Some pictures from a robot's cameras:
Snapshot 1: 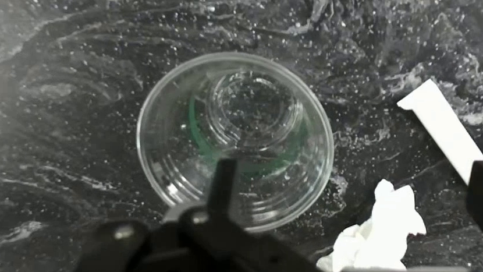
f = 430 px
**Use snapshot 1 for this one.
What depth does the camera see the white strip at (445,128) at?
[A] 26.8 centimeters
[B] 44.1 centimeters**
A

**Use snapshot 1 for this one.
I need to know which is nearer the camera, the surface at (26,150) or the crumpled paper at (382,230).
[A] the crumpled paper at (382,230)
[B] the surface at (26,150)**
A

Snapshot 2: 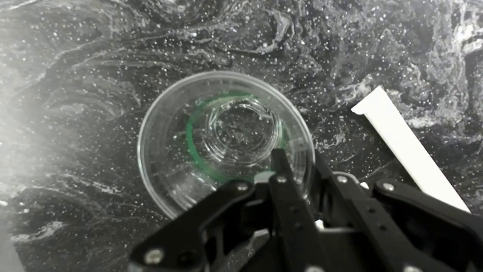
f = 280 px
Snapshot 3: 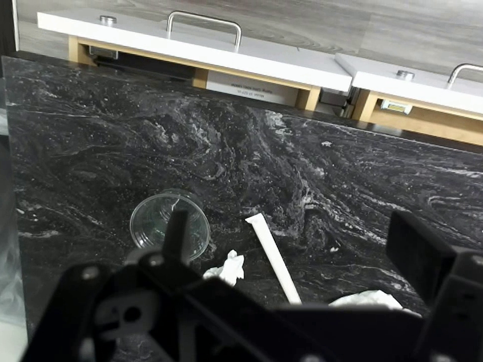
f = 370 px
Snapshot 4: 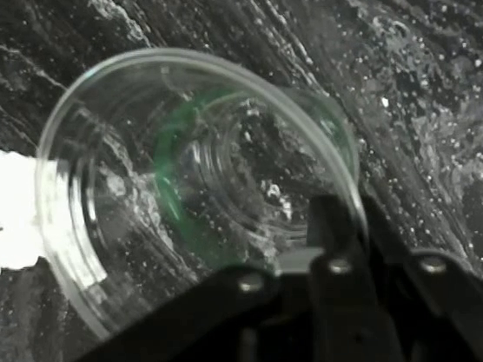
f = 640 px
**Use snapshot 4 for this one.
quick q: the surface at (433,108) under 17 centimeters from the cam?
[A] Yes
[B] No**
B

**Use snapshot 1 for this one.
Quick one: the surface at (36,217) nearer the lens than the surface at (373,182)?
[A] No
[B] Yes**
A

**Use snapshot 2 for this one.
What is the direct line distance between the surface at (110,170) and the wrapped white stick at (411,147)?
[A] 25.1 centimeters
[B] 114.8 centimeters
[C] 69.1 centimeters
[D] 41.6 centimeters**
A

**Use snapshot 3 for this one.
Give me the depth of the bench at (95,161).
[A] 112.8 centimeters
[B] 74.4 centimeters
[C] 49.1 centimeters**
C

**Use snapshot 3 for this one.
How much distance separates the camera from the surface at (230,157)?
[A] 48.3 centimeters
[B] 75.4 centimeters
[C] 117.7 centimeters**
A

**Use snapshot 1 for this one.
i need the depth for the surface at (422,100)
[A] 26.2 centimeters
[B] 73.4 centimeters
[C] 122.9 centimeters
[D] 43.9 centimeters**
A

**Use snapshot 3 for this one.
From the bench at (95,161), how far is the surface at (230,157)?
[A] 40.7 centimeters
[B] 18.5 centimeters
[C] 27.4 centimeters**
B

